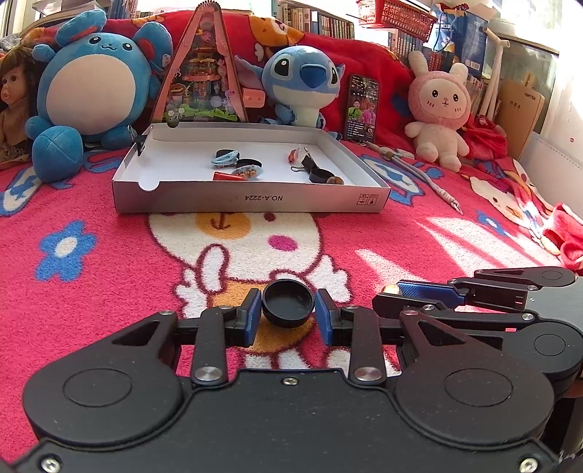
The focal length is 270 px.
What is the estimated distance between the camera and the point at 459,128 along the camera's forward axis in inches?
23.07

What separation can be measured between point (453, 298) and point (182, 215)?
23.6 cm

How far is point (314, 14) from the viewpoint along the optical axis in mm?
482

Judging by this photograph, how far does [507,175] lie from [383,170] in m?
0.412

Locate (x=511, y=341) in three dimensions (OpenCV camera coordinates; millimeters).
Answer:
(101, 52, 85)

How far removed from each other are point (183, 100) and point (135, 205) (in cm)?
25.3

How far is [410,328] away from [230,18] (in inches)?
22.48

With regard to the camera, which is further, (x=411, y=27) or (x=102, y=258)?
(x=411, y=27)

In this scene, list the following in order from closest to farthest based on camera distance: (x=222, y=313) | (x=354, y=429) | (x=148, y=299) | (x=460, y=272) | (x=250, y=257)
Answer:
(x=354, y=429), (x=222, y=313), (x=148, y=299), (x=250, y=257), (x=460, y=272)

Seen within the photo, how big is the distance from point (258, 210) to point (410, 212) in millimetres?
202

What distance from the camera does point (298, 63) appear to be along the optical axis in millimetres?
389

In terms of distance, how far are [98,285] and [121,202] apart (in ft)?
0.290

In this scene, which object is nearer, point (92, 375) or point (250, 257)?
point (92, 375)

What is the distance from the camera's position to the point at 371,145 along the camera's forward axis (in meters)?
0.541

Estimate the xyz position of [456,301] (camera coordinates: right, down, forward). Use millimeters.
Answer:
(114, 50, 156)

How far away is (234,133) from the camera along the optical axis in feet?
1.383

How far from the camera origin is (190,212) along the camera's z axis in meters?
0.245

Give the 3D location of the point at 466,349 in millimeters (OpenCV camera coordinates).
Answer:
(51, 35, 61)

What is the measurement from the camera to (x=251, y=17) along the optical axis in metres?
0.417

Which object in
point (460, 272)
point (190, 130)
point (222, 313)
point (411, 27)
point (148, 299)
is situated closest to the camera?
point (222, 313)

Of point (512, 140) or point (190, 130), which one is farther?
point (512, 140)

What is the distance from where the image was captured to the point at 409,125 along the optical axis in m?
0.574

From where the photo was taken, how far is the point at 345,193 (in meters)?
0.282
